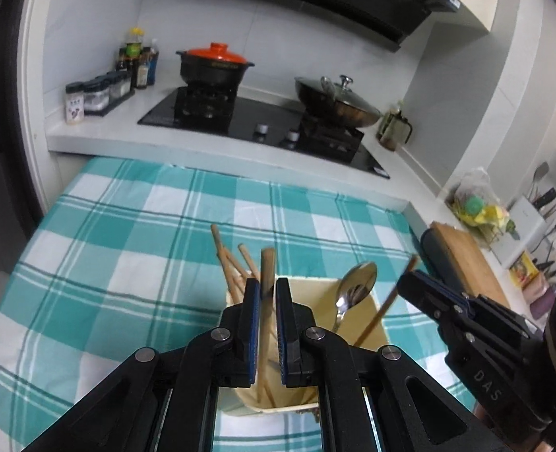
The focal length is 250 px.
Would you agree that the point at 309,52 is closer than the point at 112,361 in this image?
No

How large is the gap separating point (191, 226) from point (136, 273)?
0.424ft

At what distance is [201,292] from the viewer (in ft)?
1.046

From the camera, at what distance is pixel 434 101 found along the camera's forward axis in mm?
764

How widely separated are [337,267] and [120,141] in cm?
52.3

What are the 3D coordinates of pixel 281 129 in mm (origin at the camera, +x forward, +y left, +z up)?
(697, -14, 288)

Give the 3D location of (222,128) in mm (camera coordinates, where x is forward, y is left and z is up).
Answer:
(587, 141, 252)

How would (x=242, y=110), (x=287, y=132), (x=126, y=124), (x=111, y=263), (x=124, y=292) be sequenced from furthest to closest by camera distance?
(x=242, y=110)
(x=287, y=132)
(x=126, y=124)
(x=111, y=263)
(x=124, y=292)

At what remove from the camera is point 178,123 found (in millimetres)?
542

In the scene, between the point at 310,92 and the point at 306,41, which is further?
the point at 306,41

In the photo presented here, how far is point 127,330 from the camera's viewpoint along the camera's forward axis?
241 mm

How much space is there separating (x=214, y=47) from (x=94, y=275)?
2.166 feet

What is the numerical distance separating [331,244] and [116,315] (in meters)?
0.393

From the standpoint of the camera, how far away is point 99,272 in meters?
0.278

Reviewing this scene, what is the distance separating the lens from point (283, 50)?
31.36 inches

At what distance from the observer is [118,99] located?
56.6 cm

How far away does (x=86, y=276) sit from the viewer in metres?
0.264
